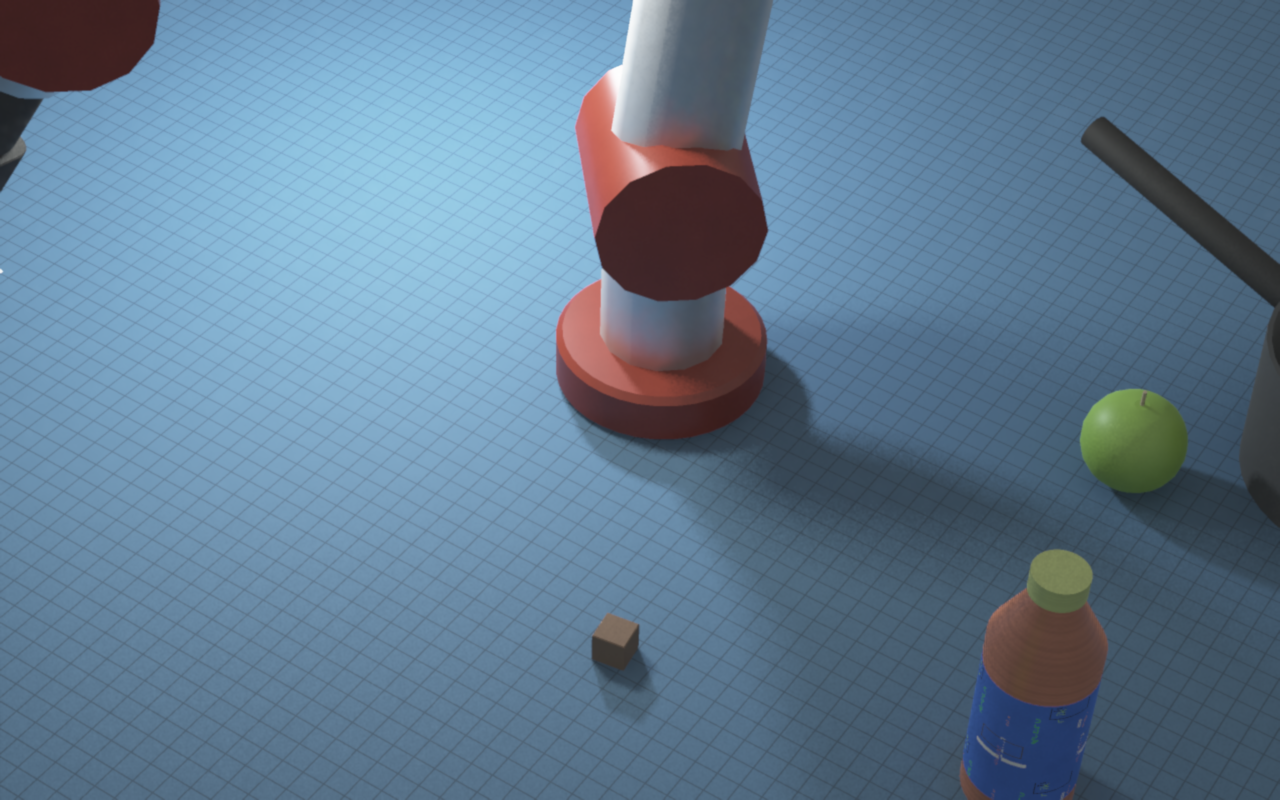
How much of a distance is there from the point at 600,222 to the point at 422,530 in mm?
209

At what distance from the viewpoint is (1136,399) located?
1419 millimetres

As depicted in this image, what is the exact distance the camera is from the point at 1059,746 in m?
1.215

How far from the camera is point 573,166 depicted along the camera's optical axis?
5.467ft

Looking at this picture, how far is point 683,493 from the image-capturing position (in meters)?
1.431

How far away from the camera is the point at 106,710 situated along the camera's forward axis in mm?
1294

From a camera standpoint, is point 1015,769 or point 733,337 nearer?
point 1015,769

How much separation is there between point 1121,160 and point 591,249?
1.145 feet

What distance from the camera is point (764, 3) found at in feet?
4.280

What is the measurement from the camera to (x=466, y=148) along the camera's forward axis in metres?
1.678

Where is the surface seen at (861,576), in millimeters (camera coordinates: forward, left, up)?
(1385, -127, -101)

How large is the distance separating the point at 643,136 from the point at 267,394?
0.992 feet

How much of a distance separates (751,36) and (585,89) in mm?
436

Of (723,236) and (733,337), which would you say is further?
(733,337)

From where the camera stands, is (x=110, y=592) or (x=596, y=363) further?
(x=596, y=363)

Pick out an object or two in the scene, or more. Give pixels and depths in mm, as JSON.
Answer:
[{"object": "bottle", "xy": [1036, 687], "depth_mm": 1184}]

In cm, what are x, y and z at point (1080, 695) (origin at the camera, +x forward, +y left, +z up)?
(119.2, -21.7, -14.6)

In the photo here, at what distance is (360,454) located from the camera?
1447mm
